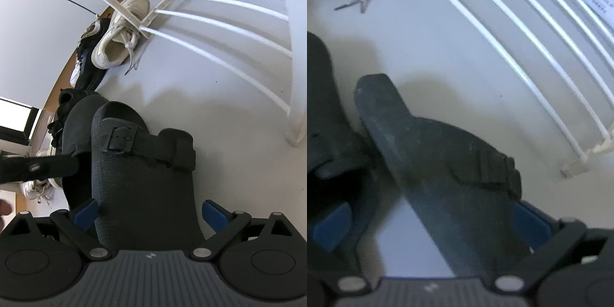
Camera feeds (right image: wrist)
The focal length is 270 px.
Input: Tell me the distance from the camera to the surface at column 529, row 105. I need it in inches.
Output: 15 inches.
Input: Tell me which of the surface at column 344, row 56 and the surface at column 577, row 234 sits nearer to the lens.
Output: The surface at column 577, row 234.
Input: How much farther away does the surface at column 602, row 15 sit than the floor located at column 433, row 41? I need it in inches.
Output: 5 inches.
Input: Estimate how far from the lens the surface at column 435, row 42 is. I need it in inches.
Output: 14 inches.
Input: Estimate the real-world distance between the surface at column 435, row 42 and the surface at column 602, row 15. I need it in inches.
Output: 16 inches.
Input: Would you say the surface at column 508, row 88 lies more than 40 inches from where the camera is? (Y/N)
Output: N.
